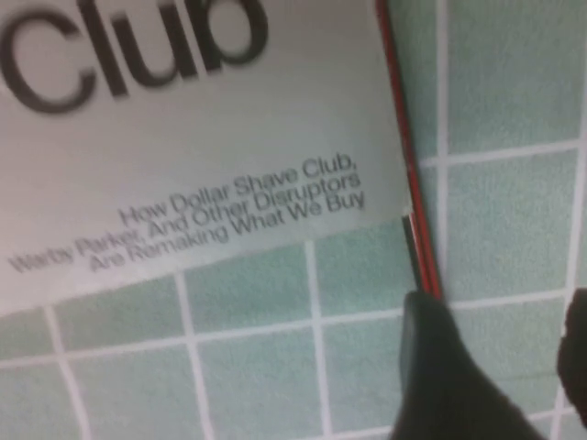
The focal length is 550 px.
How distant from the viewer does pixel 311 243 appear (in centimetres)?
16.4

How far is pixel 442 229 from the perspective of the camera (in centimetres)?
16.5

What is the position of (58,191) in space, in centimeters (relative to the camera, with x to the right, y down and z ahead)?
(-5.3, -0.8, 12.9)

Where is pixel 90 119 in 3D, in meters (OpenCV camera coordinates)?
(-0.043, -0.024, 0.124)

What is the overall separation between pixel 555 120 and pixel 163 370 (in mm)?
138

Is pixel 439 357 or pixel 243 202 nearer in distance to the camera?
pixel 439 357

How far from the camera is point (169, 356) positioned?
0.574 feet

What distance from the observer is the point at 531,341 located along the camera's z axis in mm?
181

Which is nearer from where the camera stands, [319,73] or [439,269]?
[319,73]

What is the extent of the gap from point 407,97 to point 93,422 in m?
0.142

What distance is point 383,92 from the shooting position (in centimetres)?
12.5

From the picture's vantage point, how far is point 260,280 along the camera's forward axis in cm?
16.7

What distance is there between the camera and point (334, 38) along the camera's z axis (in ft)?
0.395

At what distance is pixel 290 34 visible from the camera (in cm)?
12.0

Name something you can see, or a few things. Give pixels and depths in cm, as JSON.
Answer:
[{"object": "pen", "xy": [423, 235], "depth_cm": 16.2}]

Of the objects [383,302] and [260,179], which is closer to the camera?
[260,179]

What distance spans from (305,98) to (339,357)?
91mm

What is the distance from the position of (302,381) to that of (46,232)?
0.306 ft
